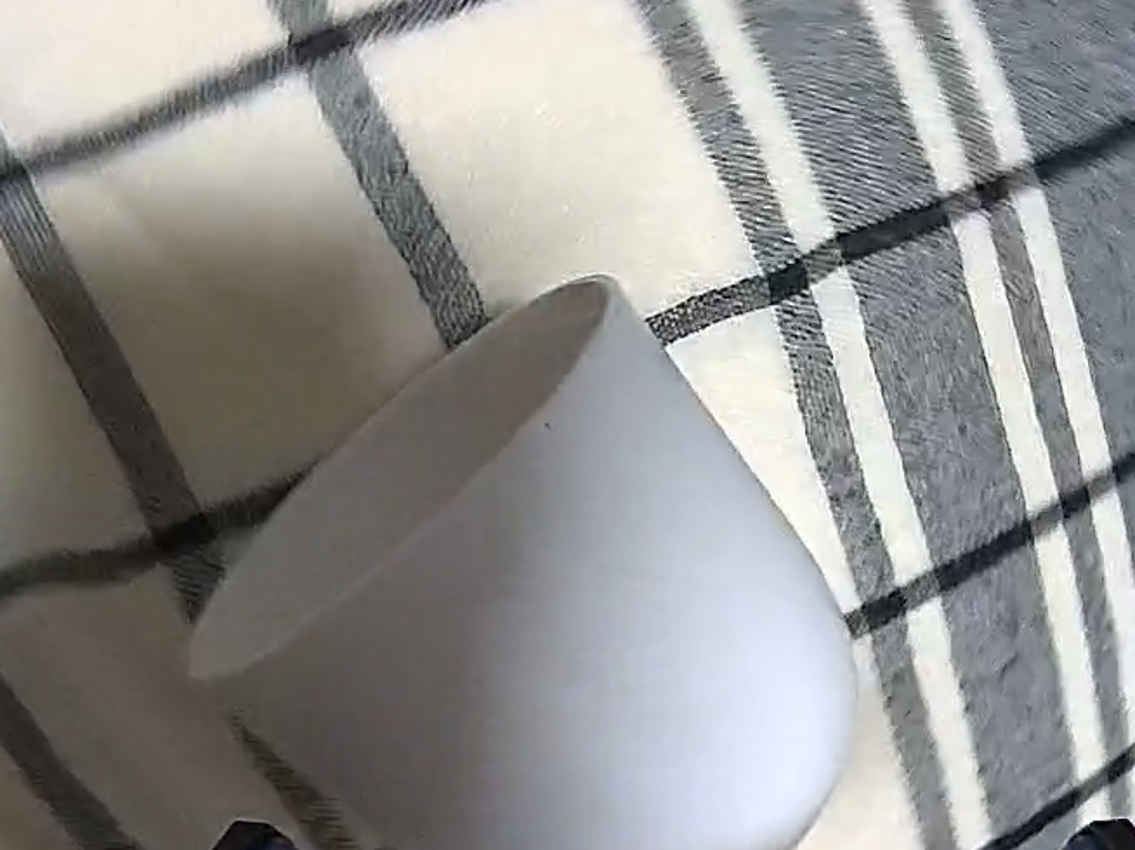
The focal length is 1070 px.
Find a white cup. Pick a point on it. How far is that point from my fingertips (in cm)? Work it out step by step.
Where the fingertips would meet: pixel (683, 840), depth ≈ 12.9 cm
White cup: pixel (554, 623), depth ≈ 10.0 cm
Forward = object depth - fingertip depth = 10.0 - 12.9 = -2.9 cm
Right of the fingertips ≈ -1.2 cm
Down from the fingertips ≈ -2.9 cm
Straight-line distance = √(forward² + right² + down²) = √((-2.9)² + (-1.2)² + (-2.9)²) = 4.3 cm
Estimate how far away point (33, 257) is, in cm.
13.3
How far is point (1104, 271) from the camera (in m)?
0.199
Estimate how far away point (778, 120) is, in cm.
17.1
